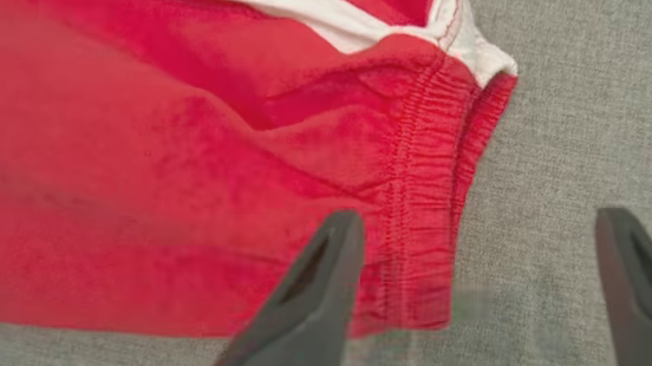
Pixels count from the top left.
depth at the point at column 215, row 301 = 18 centimetres
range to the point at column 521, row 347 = 19 centimetres
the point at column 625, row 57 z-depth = 20 centimetres
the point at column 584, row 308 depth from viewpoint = 18 centimetres
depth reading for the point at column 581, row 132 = 20 centimetres
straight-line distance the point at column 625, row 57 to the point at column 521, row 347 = 11 centimetres
